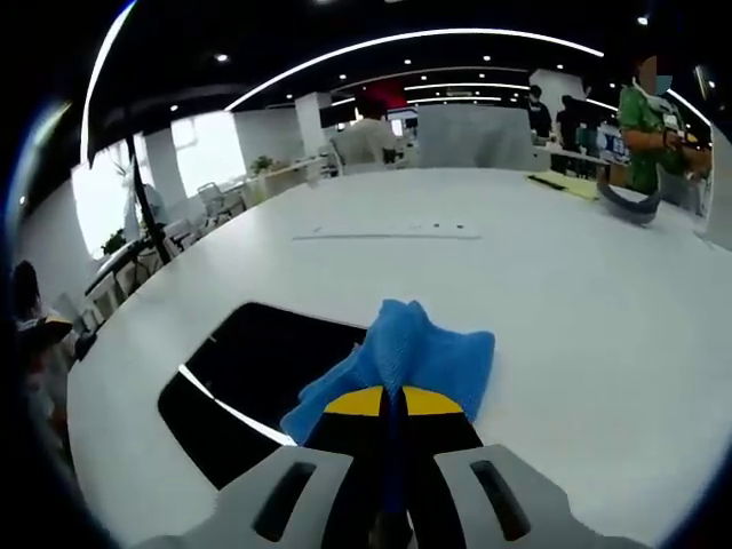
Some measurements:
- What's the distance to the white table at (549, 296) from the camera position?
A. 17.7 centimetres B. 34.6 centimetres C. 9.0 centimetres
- A
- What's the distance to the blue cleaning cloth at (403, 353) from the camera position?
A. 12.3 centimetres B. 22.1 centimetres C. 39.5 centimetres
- A
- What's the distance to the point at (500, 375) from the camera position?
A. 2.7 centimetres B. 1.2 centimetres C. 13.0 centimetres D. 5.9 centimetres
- C
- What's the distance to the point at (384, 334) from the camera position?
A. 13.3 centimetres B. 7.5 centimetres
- A
